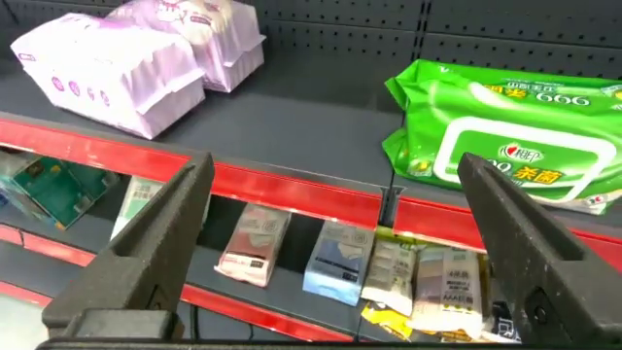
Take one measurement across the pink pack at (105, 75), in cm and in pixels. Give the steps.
Physical span ~ 12.5 cm
Opposite edges: (91, 118), (123, 25)
Span in the image = sqrt((123 - 91)**2 + (118 - 25)**2) = 98 px
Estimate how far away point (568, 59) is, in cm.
44.2
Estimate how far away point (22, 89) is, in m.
0.517
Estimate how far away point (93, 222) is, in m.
0.800
